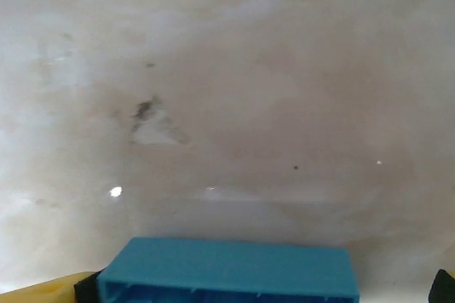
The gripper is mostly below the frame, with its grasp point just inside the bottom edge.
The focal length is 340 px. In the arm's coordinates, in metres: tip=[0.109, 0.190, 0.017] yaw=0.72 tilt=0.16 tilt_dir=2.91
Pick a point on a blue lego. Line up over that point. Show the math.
Blue lego: pixel (230, 281)
Where the gripper would land: (270, 288)
Error right in the picture ≈ -0.010 m
Error up in the picture ≈ 0.008 m
Picture right, in the arm's axes = (cos(yaw), sin(yaw)) = (cos(0.72), sin(0.72)) = (0.752, 0.659)
Picture up, in the arm's axes = (-sin(yaw), cos(yaw)) = (-0.659, 0.752)
Move = error right · picture right + error up · picture up = -0.010 · (0.752, 0.659) + 0.008 · (-0.659, 0.752) = (-0.013, -0.001) m
Goal = tip + move = (0.109, 0.190) + (-0.013, -0.001) = (0.096, 0.189) m
Length of the move = √((-0.013)² + (-0.001)²) = 0.013 m
Lined up to begin with (within 0.02 m)? 0.013 < 0.02, so yes
